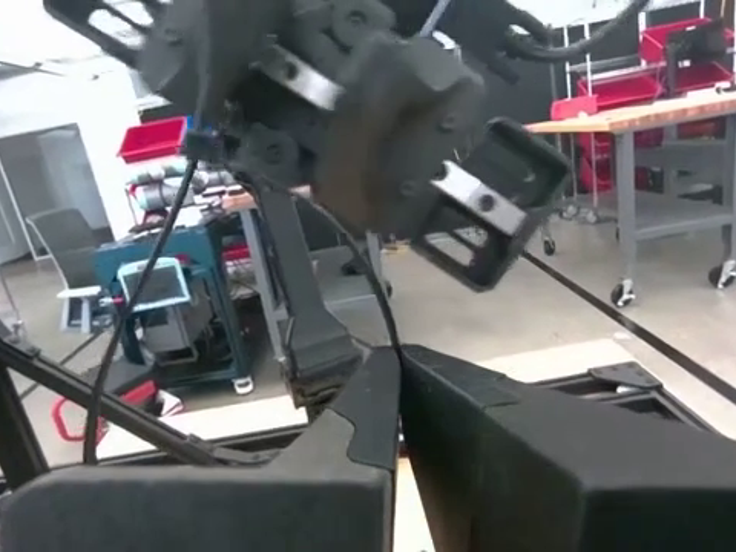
<question>camera to the spot at pixel (106, 296) distance pls
In m, please.</question>
<answer>~2.39m</answer>
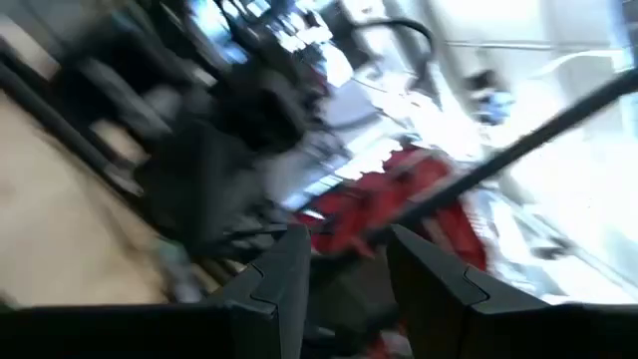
<question>camera to the spot at pixel (228, 202) distance pls
In m, please.</question>
<answer>~0.19m</answer>
